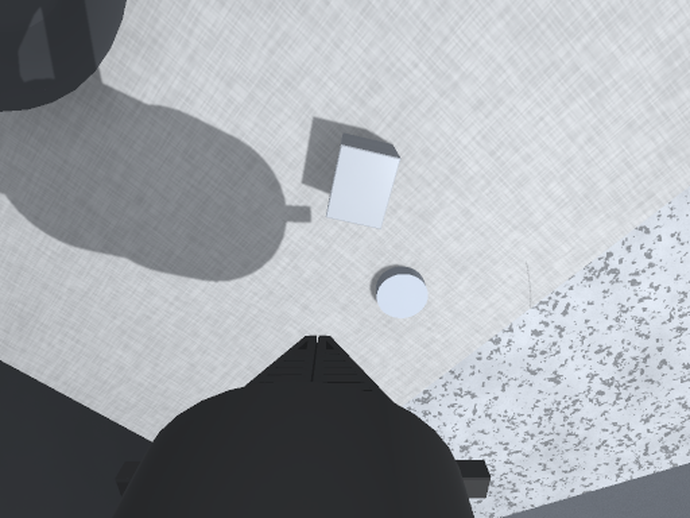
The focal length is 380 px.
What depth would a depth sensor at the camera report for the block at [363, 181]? The block at [363, 181] sits about 184 millimeters away.
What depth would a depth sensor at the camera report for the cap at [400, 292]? Roughly 245 millimeters from the viewpoint.
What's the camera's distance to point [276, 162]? Maybe 223 millimeters.
